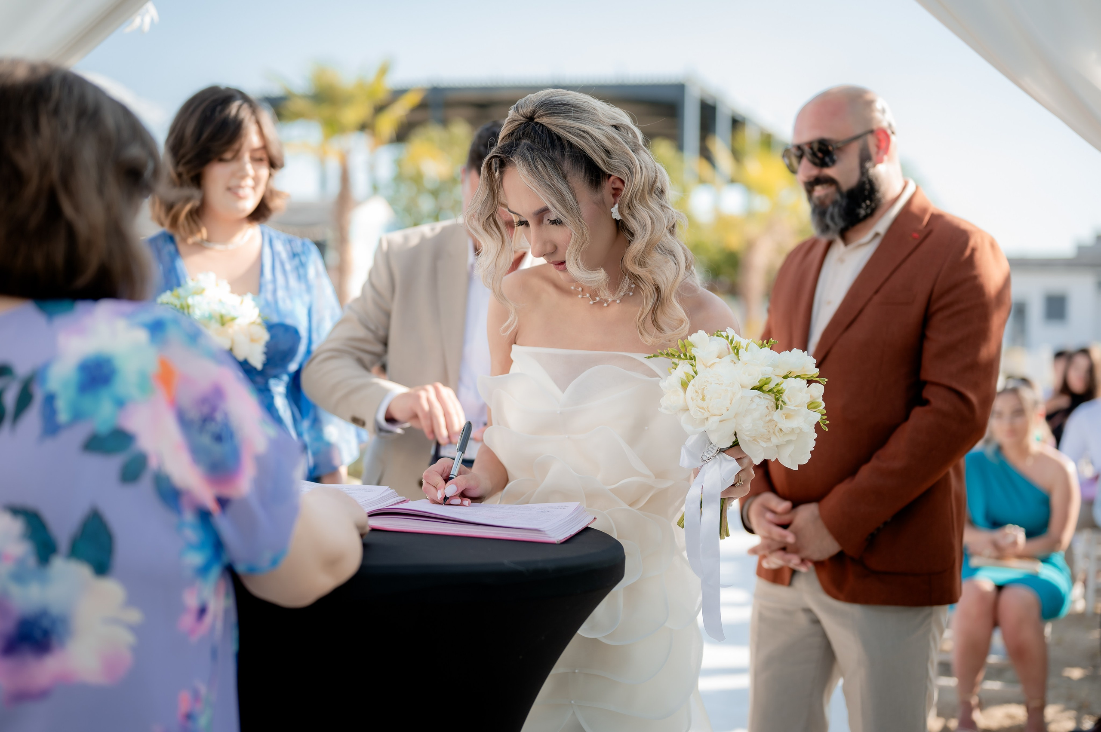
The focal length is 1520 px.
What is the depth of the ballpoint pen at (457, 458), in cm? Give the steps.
Edges: (469, 421), (444, 504)
Physical span across the view ≈ 12.7 cm
Span in pixels = √((469 - 444)² + (504 - 421)²) = 87 px
Distance from the camera = focal length · physical span / span in pixels = 1520 · 12.7 / 87 = 221.9 cm
